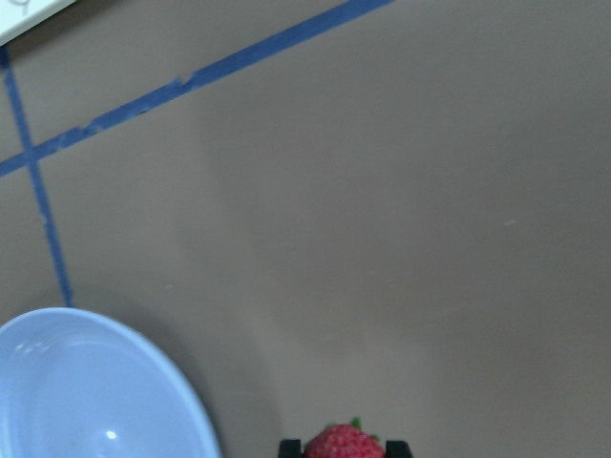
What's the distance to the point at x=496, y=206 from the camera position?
8.2 inches
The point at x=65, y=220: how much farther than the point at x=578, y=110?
3.9 inches
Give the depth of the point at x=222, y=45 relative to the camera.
9.8 inches
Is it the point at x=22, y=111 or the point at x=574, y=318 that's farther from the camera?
the point at x=22, y=111
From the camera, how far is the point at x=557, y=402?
8.0 inches
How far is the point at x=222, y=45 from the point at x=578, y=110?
7.2 inches
